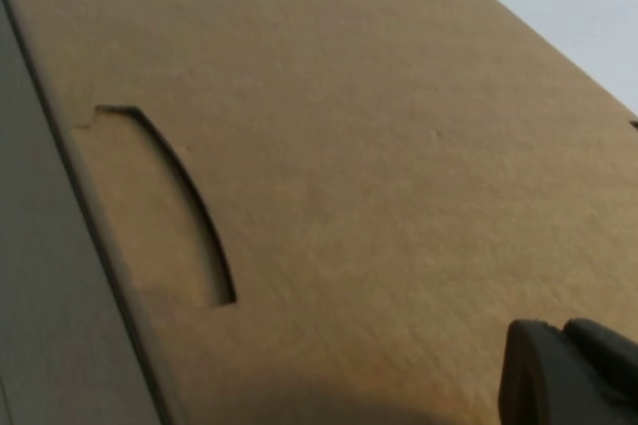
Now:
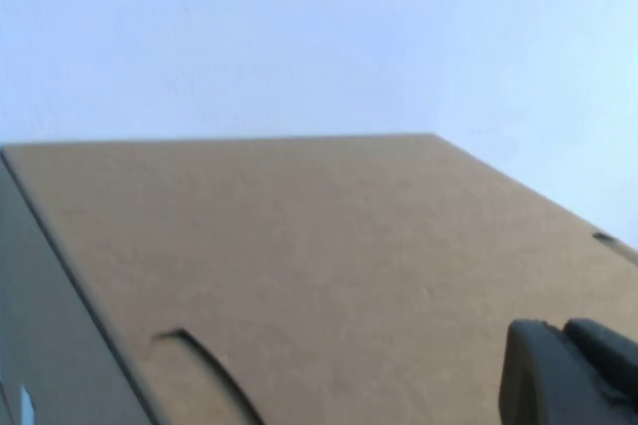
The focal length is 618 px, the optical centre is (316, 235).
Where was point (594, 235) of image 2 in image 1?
[631, 122]
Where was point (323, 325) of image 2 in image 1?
[308, 142]
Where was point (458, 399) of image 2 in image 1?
[448, 249]
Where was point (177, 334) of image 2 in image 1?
[129, 112]
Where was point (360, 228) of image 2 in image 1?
[373, 55]
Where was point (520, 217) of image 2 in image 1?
[557, 85]
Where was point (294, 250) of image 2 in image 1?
[291, 60]
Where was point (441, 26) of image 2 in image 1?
out of view
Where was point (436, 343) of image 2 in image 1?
[435, 188]
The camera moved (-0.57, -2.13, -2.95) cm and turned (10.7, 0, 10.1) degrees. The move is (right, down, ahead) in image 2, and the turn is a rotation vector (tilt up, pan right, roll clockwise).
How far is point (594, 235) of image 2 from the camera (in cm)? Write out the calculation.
In image 1: (631, 122)
Lens distortion: small
With the camera's turn undone = (631, 122) rotated by (-10.7, 0, -10.1) degrees = (609, 186)
Parallax in y = 186 - 235 = -49 px
Pixels from centre = 186 - 235 = -49 px
Depth = (focal length · move down - pixels from centre · move ahead) / parallax = (618 · (-2.13) - (-49) · (-2.95)) / (-49) = (-1316.34 - 144.55) / (-49) = -1460.89 / (-49) = 29.8 cm
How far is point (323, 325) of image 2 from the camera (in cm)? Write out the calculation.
In image 1: (308, 142)
Lens distortion: small
With the camera's turn undone = (308, 142) rotated by (-10.7, 0, -10.1) degrees = (302, 260)
Parallax in y = 260 - 325 = -65 px
Pixels from centre = 260 - 235 = 25 px
Depth = (focal length · move down - pixels from centre · move ahead) / parallax = (618 · (-2.13) - 25 · (-2.95)) / (-65) = (-1316.34 - (-73.75)) / (-65) = -1242.59 / (-65) = 19.1 cm
